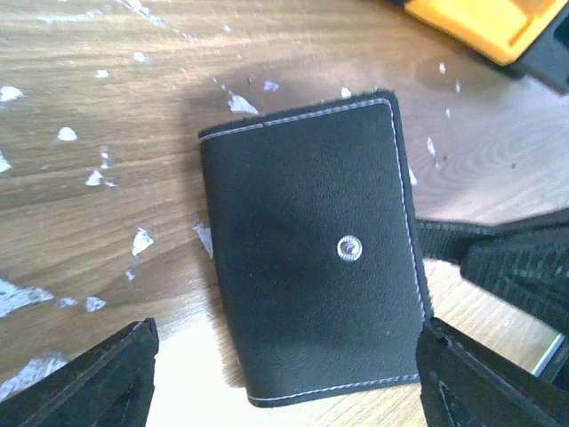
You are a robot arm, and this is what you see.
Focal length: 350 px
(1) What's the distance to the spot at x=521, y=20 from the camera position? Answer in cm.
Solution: about 22 centimetres
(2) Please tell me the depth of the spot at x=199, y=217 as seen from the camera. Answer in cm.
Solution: about 14 centimetres
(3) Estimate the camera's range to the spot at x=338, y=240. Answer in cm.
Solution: about 12 centimetres
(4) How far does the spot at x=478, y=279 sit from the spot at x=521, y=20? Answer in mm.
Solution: about 190 millimetres
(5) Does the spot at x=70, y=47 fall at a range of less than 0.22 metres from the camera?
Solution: yes
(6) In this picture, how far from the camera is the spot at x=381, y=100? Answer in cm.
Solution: about 12 centimetres
